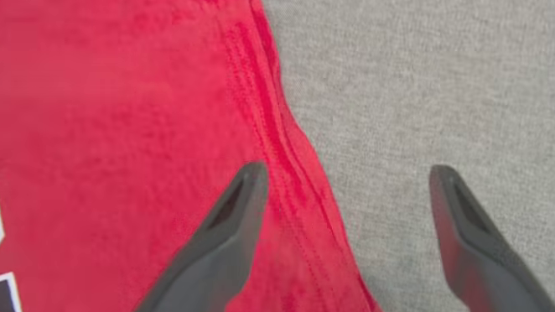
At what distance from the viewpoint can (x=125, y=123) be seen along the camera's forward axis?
21.7cm

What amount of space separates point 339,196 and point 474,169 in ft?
0.212

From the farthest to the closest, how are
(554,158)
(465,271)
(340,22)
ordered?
(340,22), (554,158), (465,271)

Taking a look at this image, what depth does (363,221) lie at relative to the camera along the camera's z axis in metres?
0.190

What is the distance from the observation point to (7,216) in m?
0.222

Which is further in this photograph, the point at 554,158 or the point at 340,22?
the point at 340,22

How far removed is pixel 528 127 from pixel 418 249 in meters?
0.078

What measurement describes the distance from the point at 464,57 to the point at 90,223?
20.1 centimetres

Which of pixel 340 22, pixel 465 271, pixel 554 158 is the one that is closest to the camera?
pixel 465 271

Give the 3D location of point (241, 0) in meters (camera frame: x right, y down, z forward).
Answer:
(-0.019, -0.081, 0.215)

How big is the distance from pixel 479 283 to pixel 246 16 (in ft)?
0.584

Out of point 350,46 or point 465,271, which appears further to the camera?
point 350,46

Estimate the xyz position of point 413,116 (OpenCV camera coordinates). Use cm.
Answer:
(6.6, -1.9, 19.1)

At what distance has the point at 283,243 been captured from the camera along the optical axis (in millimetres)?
192

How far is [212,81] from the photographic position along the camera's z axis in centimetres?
21.2

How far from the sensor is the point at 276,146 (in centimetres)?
19.9

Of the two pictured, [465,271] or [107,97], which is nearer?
[465,271]

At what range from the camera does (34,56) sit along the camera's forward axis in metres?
0.234

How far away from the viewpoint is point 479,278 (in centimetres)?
7.3

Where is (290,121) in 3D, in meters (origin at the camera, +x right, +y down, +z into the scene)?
(0.006, -0.017, 0.201)

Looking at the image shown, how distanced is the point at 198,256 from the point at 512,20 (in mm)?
193

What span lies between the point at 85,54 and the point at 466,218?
0.703ft

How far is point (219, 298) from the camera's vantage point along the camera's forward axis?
7.8cm
